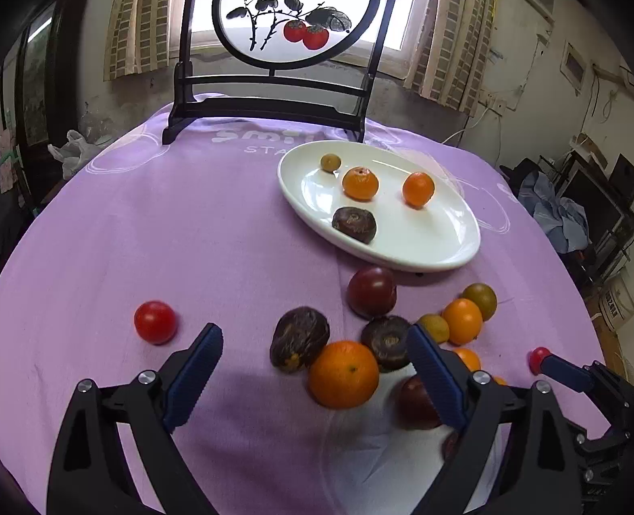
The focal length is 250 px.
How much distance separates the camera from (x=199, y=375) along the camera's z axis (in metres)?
0.082

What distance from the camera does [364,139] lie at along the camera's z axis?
17.80 inches

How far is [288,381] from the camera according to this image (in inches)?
5.78

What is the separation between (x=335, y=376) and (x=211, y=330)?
0.071m

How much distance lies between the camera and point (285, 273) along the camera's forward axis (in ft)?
0.669

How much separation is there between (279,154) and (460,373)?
34.4cm

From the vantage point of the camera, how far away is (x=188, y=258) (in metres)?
0.194

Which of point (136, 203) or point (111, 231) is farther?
point (136, 203)

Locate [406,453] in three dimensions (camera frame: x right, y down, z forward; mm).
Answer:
(60, 131, 119)

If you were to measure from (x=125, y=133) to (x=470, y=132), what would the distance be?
67.44 inches

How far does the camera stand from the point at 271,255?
0.215 meters

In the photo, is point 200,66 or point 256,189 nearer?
point 256,189

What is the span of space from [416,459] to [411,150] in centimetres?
50.0

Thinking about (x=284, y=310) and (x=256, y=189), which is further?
(x=256, y=189)

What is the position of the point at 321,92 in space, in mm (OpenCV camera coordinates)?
(21, -695, 879)

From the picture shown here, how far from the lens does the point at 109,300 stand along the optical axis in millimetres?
148

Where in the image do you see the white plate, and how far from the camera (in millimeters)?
[438,253], 253 millimeters

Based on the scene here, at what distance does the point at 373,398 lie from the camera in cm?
14.7
